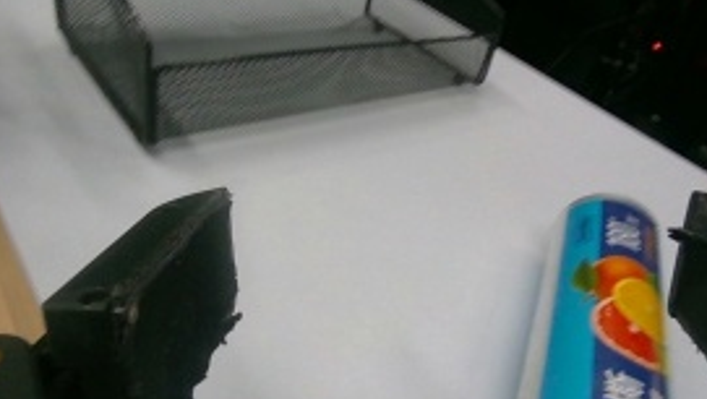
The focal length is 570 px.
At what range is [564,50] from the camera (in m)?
1.890

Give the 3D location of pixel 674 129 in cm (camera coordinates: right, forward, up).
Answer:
(116.3, 196.5, 25.5)

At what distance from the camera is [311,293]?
284 mm

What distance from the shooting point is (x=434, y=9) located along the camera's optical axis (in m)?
0.536

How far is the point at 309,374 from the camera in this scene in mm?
247

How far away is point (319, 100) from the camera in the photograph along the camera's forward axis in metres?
0.422

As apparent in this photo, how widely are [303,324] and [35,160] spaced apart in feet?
0.592

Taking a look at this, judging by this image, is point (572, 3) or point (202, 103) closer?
point (202, 103)

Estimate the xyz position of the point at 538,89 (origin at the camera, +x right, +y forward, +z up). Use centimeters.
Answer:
(18.6, 55.5, 11.0)

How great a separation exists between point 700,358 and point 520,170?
0.581 ft

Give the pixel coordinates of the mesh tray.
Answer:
(262, 53)

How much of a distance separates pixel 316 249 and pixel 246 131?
0.118m

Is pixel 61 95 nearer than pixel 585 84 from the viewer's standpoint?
Yes

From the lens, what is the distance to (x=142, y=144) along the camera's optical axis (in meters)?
0.354

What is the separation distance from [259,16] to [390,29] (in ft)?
0.444

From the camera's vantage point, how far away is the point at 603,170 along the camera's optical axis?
0.448 metres

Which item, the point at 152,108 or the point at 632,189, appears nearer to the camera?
the point at 152,108

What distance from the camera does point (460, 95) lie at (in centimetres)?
50.5

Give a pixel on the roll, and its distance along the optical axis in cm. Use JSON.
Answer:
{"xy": [606, 382], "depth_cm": 19.6}
